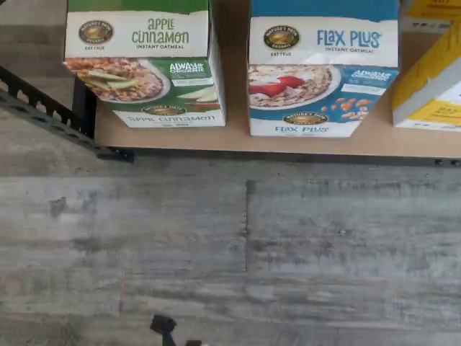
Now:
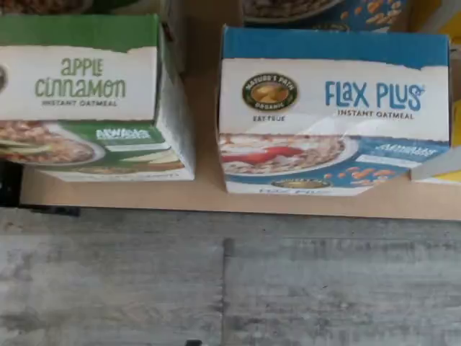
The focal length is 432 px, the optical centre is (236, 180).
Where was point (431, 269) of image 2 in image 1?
[414, 204]
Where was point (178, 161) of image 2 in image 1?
[217, 100]
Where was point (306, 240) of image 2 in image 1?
[313, 181]
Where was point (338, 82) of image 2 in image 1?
[325, 30]
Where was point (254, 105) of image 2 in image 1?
[271, 46]
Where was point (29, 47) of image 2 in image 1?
[127, 12]
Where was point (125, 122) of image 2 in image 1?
[189, 58]
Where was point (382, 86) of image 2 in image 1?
[353, 33]
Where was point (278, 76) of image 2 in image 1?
[286, 27]
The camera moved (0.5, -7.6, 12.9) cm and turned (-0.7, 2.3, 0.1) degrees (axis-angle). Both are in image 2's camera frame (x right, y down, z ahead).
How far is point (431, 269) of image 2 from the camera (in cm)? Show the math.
Match in image 1: (414, 204)
Lens distortion: small
With the camera's turn undone = (414, 204) rotated by (0.7, -2.3, -0.1) degrees = (394, 198)
Shift in y = 198 − 269 = -71 px
Pixels from centre = 198 − 180 = 18 px
Depth = (focal length × move down − pixels from centre × move ahead) ÷ shift = (432 × (-7.6) − 18 × 12.9) ÷ (-71) = (-3283.2 − 232.2) ÷ (-71) = -3515.4 ÷ (-71) = 49.5 cm
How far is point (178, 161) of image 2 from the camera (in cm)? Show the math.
Match in image 1: (217, 100)
Lens distortion: small
With the camera's turn undone = (217, 100) rotated by (0.7, -2.3, -0.1) degrees = (199, 94)
Shift in y = 94 − 161 = -67 px
Pixels from centre = 94 − 180 = -86 px
Depth = (focal length × move down − pixels from centre × move ahead) ÷ shift = (432 × (-7.6) − (-86) × 12.9) ÷ (-67) = (-3283.2 − (-1109.4)) ÷ (-67) = -2173.8 ÷ (-67) = 32.4 cm
